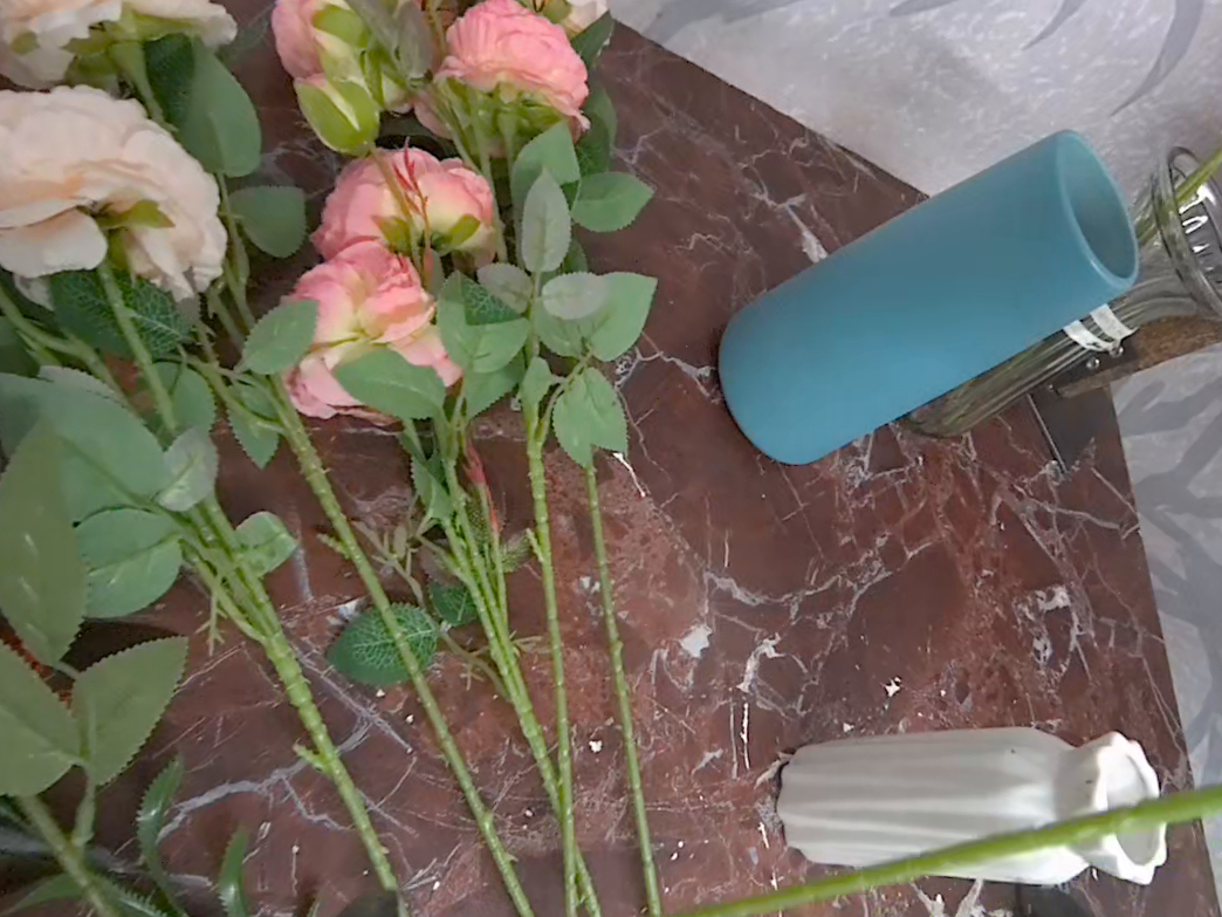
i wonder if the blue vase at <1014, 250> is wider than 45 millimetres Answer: Yes.
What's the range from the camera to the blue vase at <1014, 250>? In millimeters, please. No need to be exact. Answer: 338 millimetres.
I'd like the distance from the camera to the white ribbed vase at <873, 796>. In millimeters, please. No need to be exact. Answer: 378 millimetres.
